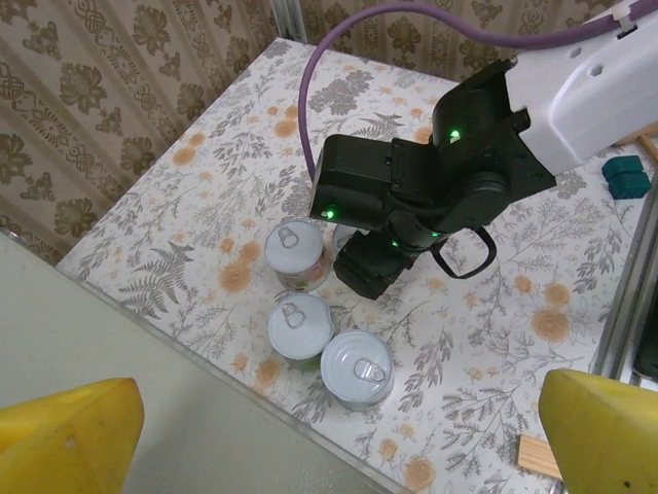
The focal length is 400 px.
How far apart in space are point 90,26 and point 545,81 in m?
0.586

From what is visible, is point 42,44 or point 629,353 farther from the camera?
point 42,44

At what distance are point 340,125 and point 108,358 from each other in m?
0.594

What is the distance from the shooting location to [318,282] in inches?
20.47

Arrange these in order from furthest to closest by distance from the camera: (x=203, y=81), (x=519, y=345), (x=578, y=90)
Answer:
(x=203, y=81), (x=519, y=345), (x=578, y=90)

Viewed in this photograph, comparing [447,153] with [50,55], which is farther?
[50,55]

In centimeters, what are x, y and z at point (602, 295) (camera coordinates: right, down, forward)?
(32.1, 5.7, 47.0)

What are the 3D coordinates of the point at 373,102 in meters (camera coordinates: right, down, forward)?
(0.071, -0.250, 0.687)

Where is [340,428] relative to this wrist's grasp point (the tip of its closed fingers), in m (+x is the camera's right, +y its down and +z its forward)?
(0.007, 0.165, 0.345)

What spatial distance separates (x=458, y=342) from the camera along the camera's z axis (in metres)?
0.468

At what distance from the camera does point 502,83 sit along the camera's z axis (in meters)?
0.250

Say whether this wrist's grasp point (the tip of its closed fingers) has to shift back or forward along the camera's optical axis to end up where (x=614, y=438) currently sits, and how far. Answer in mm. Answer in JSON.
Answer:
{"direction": "back", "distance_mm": 23}

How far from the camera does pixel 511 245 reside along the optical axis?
51.9cm

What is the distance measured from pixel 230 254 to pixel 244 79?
15.25 inches

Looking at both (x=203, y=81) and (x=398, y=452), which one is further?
(x=203, y=81)

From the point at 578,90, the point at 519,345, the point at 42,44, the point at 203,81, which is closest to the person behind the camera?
the point at 578,90

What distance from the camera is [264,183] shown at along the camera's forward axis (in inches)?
24.87

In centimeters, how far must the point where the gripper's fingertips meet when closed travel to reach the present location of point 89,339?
10.2

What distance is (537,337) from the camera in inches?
18.03

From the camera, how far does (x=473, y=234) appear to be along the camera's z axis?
53.4 cm

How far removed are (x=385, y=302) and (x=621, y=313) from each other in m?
0.272

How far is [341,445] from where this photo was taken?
0.431 m

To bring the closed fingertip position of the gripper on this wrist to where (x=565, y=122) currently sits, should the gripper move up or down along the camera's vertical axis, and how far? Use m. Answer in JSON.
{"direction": "up", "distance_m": 0.101}

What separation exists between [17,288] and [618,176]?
63.6 cm

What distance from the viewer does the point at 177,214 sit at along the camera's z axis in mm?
625

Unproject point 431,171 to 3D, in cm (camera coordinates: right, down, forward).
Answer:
(7.2, -5.6, 29.3)

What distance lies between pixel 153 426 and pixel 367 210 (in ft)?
0.705
